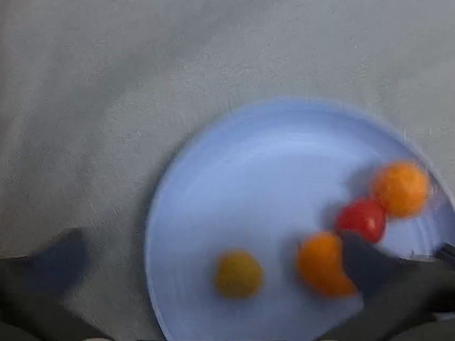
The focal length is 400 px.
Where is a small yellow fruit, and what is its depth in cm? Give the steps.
Location: (237, 273)
Edge pixels: (216, 274), (263, 274)
Size in pixels = 263 − 216 = 47 px
True size ≈ 2.5 cm
Distance from the camera = focal length × true size / size in pixels = 400 × 2.5 / 47 = 21.3 cm
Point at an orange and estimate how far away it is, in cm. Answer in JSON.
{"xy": [401, 186], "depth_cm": 21.8}
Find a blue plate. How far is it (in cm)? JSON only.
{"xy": [270, 174], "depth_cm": 24.5}
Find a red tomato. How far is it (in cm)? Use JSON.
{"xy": [362, 217], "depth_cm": 21.4}
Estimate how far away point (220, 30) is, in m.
0.307
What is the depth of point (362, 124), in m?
0.252
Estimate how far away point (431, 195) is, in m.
0.231
